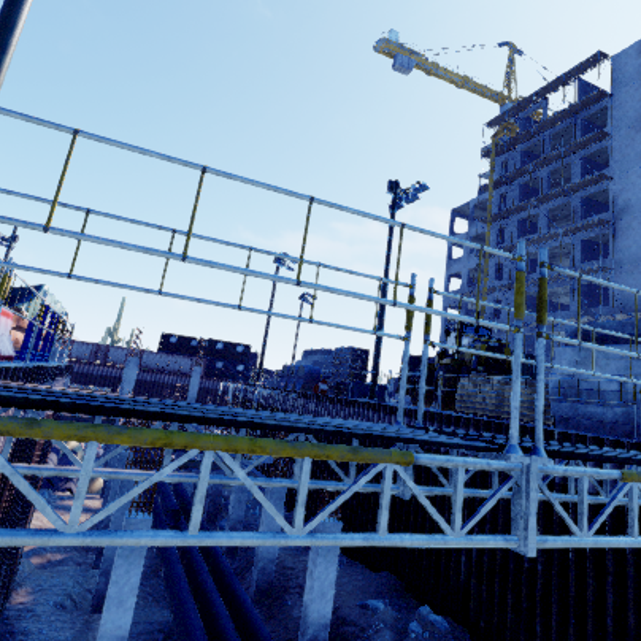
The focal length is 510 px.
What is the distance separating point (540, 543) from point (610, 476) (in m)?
0.75

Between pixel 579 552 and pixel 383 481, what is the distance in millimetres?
11660

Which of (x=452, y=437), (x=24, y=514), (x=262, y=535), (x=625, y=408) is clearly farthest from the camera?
(x=24, y=514)

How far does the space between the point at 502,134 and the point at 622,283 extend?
140 ft

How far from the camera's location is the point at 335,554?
48.8 feet

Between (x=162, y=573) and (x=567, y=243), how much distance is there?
131 feet

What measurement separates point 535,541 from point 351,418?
847 inches

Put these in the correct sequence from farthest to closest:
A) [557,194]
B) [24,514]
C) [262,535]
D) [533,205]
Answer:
1. [533,205]
2. [557,194]
3. [24,514]
4. [262,535]

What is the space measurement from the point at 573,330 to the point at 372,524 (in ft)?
37.6

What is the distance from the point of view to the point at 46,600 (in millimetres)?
17890

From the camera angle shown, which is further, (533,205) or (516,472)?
(533,205)

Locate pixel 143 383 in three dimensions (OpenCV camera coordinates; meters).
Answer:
(-21.13, 7.03, 65.23)

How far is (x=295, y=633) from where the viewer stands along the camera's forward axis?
16.6m

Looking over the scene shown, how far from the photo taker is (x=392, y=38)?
64924 millimetres

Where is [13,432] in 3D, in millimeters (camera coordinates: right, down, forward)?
(-1271, 443, 2320)

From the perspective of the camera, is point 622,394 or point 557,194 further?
point 557,194

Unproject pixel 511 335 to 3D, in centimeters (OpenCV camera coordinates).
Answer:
(1888, 124, 4901)

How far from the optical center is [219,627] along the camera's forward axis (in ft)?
49.0

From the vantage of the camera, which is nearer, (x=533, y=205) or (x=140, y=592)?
(x=140, y=592)

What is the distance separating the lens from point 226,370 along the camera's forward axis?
71.2 m

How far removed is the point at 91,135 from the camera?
249 centimetres

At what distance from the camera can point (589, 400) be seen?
12.6m

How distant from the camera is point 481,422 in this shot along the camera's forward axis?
15.8 meters
